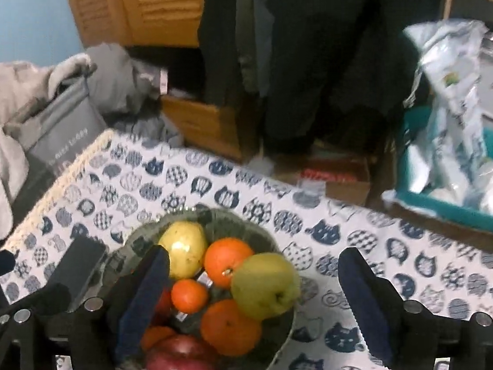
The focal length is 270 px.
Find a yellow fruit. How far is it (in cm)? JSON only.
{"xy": [183, 248], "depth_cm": 31.0}
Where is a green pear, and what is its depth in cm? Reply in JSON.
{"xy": [266, 284], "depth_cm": 23.2}
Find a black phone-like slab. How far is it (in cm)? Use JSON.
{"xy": [78, 271], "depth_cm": 33.7}
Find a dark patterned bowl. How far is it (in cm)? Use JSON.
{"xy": [276, 340], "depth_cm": 24.5}
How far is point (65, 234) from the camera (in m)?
0.391
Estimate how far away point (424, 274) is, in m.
0.290
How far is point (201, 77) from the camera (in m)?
0.952
